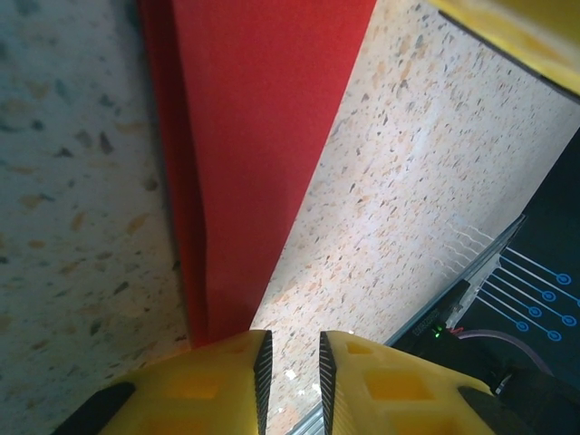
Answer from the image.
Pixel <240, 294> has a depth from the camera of 0.079 meters.
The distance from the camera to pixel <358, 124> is 0.081 meters.
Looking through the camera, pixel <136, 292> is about 0.061 meters away.
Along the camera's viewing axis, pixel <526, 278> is 0.553 meters out.
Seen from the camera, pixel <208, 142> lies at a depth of 0.051 meters.
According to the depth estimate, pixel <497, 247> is 0.466 meters from the camera.
